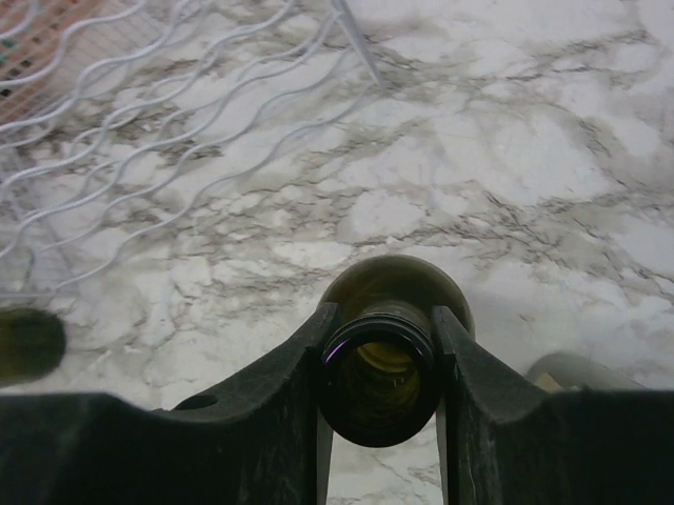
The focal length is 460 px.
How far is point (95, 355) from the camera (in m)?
0.445
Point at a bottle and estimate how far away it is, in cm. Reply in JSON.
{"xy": [10, 339], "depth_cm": 39.5}
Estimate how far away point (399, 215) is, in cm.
41.5
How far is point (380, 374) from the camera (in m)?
0.130
